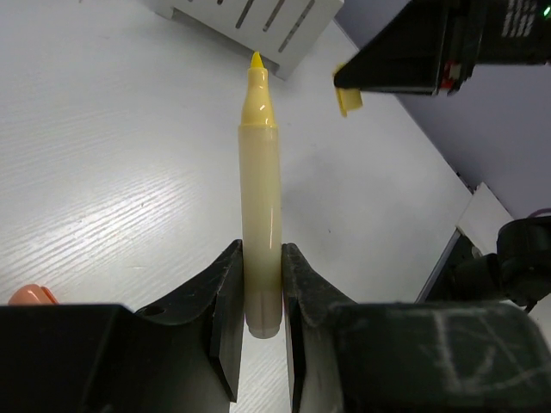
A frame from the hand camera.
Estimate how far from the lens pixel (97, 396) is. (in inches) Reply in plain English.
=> Pixel (97, 396) has a depth from the camera of 1.2 inches.
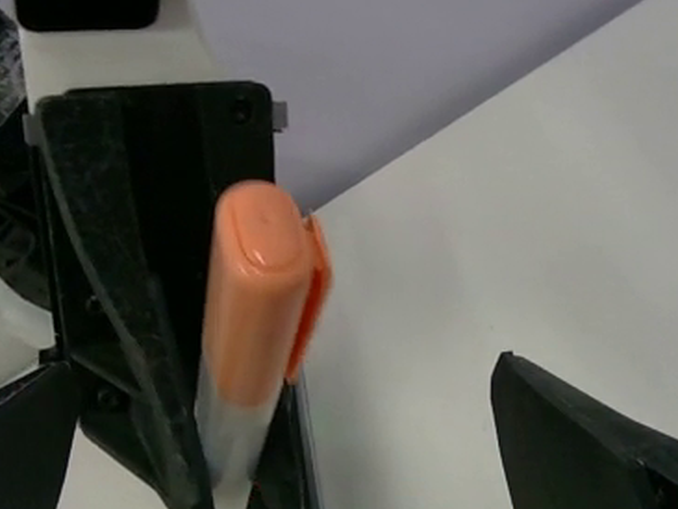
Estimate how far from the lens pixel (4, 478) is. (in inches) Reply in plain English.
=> Pixel (4, 478) has a depth from the camera of 4.3 inches.
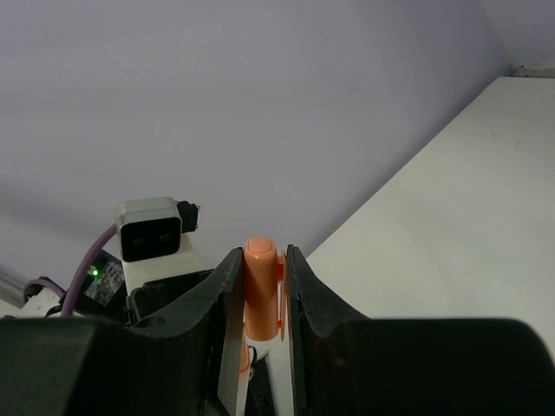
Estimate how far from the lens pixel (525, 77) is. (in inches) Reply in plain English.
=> Pixel (525, 77) has a depth from the camera of 24.7 inches.
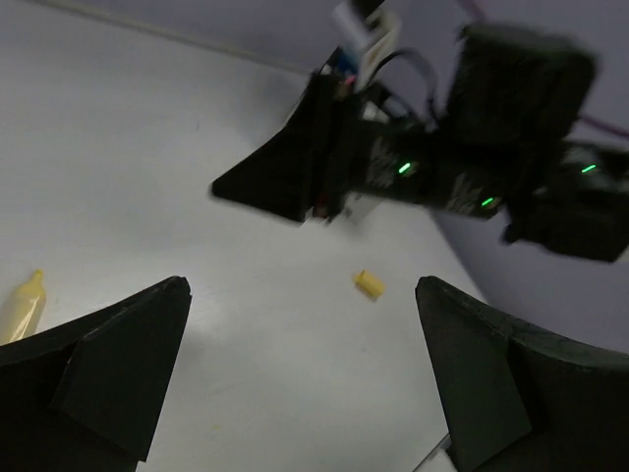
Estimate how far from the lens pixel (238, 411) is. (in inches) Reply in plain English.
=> Pixel (238, 411) has a depth from the camera of 13.6 inches.
